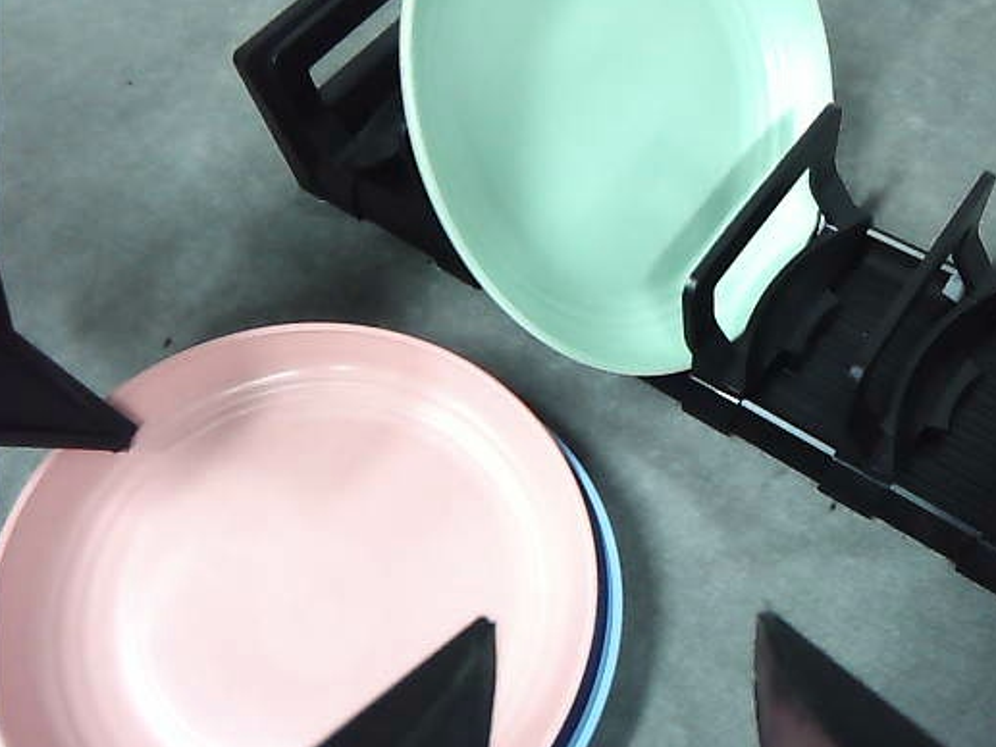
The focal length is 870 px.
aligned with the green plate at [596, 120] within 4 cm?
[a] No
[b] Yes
[a]
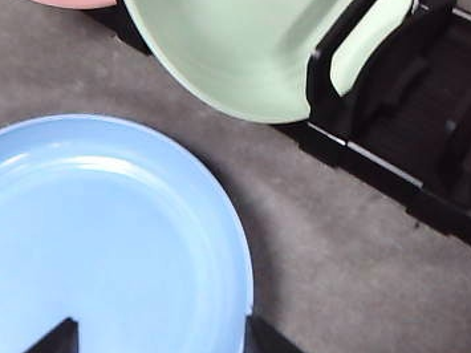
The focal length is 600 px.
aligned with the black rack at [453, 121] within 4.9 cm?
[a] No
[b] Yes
[a]
